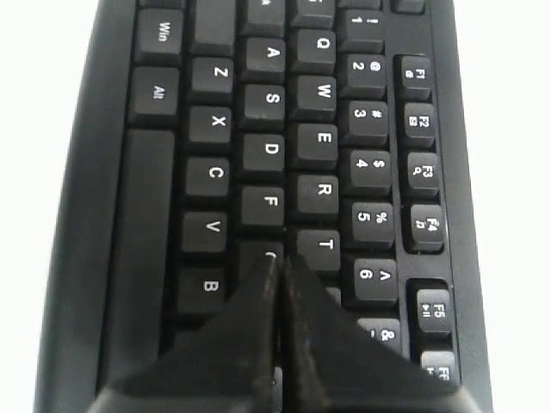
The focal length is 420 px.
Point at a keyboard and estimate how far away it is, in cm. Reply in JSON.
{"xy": [247, 129], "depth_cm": 15.1}
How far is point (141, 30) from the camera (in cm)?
15.5
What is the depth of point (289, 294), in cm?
9.3
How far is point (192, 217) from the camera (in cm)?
14.0
